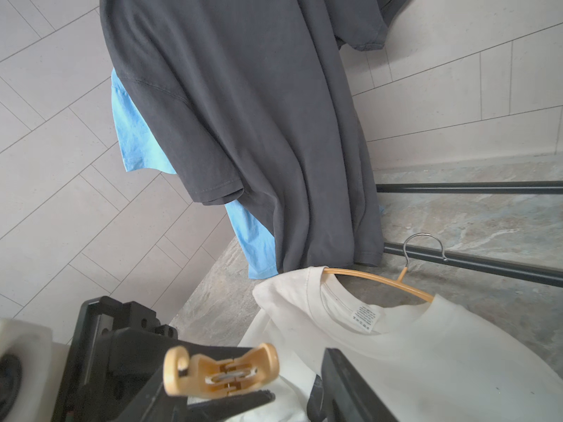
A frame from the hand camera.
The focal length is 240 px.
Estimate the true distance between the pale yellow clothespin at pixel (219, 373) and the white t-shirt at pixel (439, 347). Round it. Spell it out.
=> twenty-seven centimetres
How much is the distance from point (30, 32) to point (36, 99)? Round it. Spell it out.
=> thirteen centimetres
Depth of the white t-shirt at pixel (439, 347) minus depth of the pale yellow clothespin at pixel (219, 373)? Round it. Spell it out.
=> eighteen centimetres
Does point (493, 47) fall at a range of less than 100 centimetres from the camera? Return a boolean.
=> true
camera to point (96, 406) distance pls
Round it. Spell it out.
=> ten centimetres
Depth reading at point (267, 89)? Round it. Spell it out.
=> forty centimetres
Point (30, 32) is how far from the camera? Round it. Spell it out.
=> forty-seven centimetres
